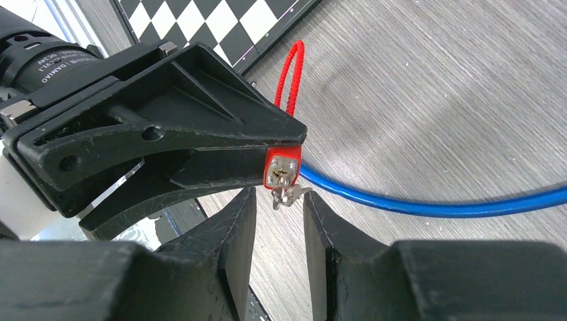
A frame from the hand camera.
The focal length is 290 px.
Query: How much farther away does the surface at (x=438, y=85) sit than the surface at (x=204, y=190) (inches)? No need to be exact. Reply in plain English.
Result: Around 3 inches, I think.
Query: So how far away from us is the surface at (x=0, y=200) in this picture (inches)? No need to be exact. Reply in plain English.
Result: The surface at (x=0, y=200) sits about 5 inches away.
Query: What is the depth value of the surface at (x=68, y=47) (inches)? No need to be exact. Reply in plain English.
Result: 6 inches.
Query: What distance separates the surface at (x=420, y=36) from the camera (inches)? No need to be exact. Reply in plain English.
Result: I'd say 10 inches.
Query: What is the depth value of the surface at (x=283, y=226) (inches)? No need to be exact. Reply in plain English.
Result: About 13 inches from the camera.
